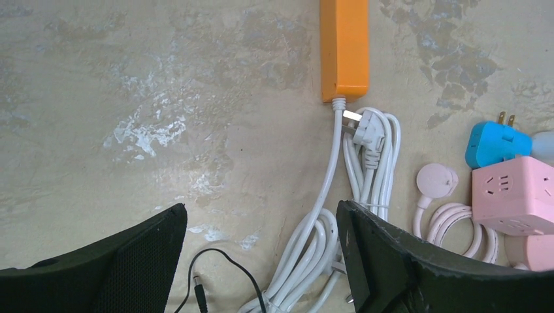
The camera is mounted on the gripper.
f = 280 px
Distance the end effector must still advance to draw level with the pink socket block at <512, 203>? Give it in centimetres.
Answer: 6.0 centimetres
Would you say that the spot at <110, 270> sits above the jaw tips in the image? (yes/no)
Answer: no
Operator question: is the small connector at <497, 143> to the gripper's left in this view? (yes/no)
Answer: no
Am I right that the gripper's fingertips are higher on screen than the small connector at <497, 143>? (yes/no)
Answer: no
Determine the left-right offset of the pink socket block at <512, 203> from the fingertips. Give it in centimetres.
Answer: 22.5 centimetres right
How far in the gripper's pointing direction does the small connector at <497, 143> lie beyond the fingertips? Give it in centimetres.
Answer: 13.5 centimetres
